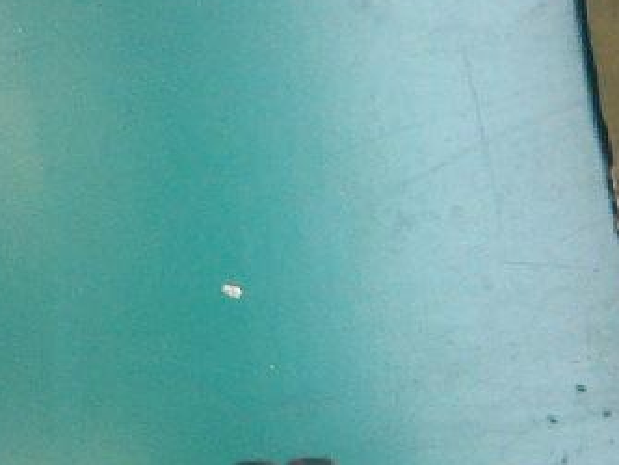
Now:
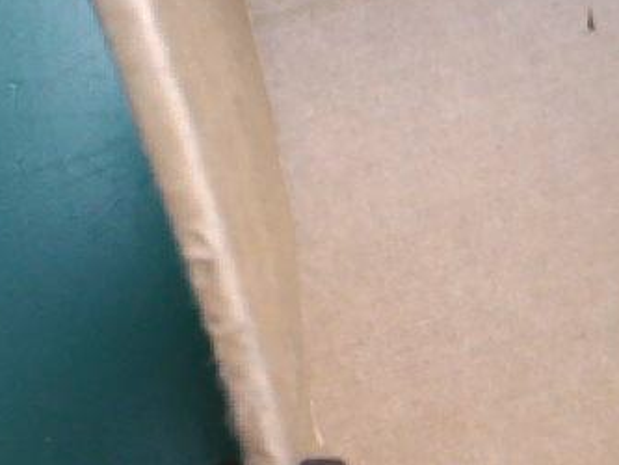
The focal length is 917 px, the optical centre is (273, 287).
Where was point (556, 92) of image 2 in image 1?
out of view
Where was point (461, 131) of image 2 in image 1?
out of view
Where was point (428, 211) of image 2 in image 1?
out of view
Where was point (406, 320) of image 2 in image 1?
out of view
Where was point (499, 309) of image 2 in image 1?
out of view
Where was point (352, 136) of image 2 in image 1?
out of view
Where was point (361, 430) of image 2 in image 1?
out of view
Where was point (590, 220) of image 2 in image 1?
out of view
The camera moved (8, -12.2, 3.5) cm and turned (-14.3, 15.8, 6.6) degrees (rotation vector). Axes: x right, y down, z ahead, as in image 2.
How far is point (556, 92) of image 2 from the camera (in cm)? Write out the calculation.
Same point in image 1: out of view, so can't triangulate
Depth ≈ 25.7 cm
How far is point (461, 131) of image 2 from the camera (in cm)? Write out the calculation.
Same point in image 1: out of view, so can't triangulate
Depth ≈ 25.4 cm
